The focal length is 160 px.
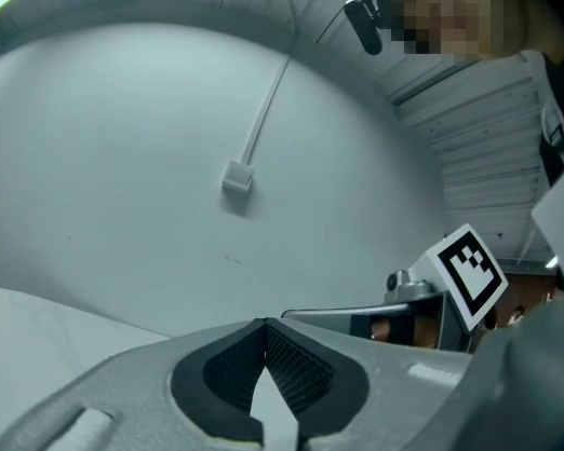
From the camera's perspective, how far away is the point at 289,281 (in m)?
0.59

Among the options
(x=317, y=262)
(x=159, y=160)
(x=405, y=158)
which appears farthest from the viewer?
(x=405, y=158)

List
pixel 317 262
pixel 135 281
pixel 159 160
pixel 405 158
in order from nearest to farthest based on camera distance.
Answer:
pixel 135 281, pixel 159 160, pixel 317 262, pixel 405 158

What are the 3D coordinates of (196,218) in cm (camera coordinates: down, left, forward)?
(-2.6, 27.3, 48.0)

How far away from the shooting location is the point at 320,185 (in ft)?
2.25

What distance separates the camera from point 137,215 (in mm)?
403

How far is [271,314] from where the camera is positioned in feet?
1.82

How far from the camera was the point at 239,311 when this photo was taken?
50.7 centimetres

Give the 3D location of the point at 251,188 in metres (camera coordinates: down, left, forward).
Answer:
(-0.132, 0.107, 0.562)

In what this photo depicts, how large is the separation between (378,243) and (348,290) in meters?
0.32

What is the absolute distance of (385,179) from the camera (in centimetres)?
90.0

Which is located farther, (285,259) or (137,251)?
(285,259)

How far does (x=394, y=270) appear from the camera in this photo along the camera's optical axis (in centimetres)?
89.9

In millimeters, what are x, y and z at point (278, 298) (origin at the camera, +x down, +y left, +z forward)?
(272, 12, 571)

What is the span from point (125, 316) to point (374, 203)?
1194 mm

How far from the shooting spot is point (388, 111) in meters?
1.05

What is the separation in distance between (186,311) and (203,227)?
28.7 centimetres

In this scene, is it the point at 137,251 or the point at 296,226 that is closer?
the point at 137,251

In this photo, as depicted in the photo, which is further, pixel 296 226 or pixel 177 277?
pixel 296 226

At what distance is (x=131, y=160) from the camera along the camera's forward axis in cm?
40.2

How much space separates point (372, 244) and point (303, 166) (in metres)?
0.53

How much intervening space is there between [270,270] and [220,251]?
0.617 feet

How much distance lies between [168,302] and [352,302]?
0.80 metres
